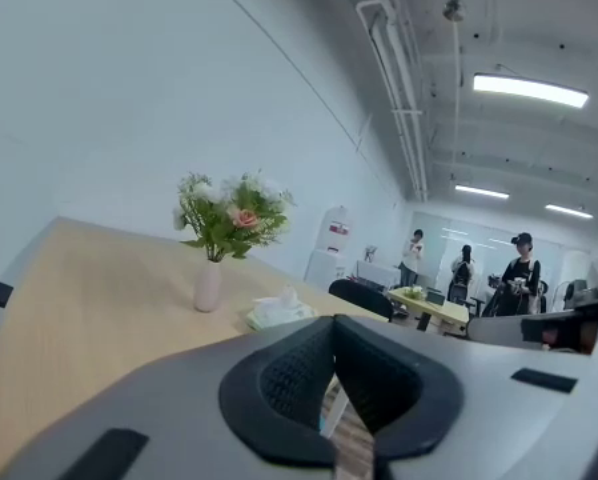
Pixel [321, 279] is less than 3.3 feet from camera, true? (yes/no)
no
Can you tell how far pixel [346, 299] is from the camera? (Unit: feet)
3.9 feet
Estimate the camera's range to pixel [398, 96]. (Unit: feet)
5.6 feet
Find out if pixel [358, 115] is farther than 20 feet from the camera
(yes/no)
no
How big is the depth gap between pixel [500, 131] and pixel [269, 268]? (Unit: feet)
3.4 feet
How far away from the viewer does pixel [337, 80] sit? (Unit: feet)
5.1 feet
